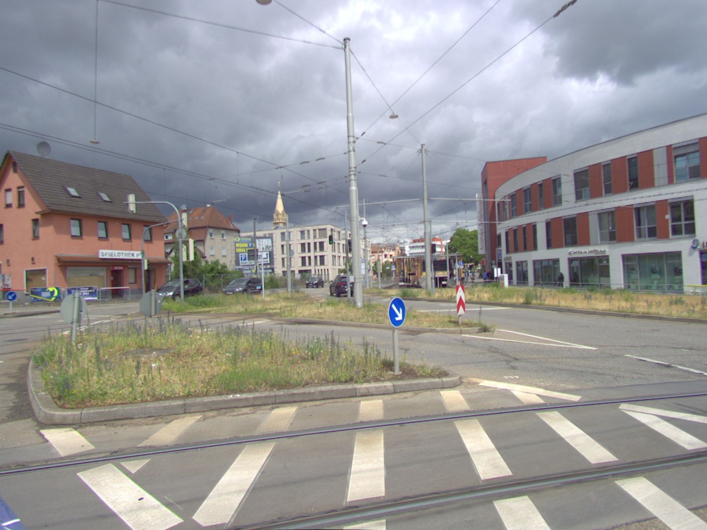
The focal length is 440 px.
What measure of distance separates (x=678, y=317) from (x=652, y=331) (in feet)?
8.61

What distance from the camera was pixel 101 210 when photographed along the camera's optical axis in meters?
33.4

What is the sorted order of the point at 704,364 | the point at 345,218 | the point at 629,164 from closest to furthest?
the point at 704,364, the point at 345,218, the point at 629,164

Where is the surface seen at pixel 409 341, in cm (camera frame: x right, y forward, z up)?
(128, 1025, -171)

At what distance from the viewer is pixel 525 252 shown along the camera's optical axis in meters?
50.1

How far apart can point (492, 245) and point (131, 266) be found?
45402 millimetres

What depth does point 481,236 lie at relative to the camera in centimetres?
6674

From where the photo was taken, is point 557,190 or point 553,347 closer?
point 553,347

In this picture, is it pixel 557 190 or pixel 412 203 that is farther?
pixel 557 190

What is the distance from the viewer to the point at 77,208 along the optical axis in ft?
103

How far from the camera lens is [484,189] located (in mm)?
66218

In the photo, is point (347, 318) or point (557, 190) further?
point (557, 190)

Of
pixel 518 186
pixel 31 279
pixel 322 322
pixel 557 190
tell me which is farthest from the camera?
pixel 518 186

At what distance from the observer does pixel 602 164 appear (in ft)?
130

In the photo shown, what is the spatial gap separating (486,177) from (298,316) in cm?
5245

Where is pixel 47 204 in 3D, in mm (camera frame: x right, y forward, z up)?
(-21381, 29401, 4080)

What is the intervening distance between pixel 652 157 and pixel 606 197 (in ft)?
15.0

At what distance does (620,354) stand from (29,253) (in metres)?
36.3

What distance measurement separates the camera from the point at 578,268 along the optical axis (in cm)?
4238

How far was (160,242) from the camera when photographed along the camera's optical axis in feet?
126

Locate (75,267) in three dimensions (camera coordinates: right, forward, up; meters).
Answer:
(-20.35, 30.98, -0.19)

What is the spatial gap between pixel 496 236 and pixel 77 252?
163 feet

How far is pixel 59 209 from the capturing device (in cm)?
2984
